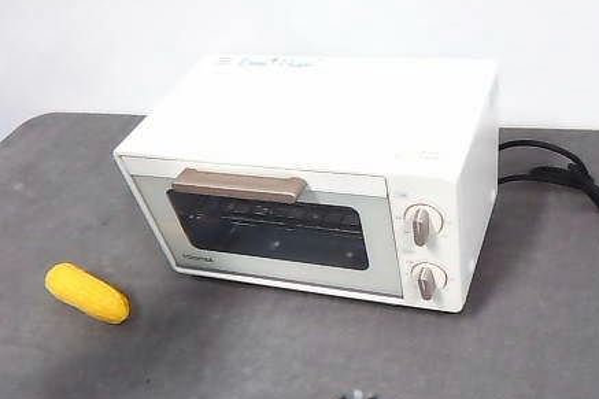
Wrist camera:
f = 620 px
**Does the yellow corn cob have a width larger than 0.09 metres? Answer yes or no.**
No.

**How far off is the yellow corn cob from whoever took this picture? [meters] Round it. Answer in a sentence.**
Seen from the camera, the yellow corn cob lies at a depth of 0.75 metres.

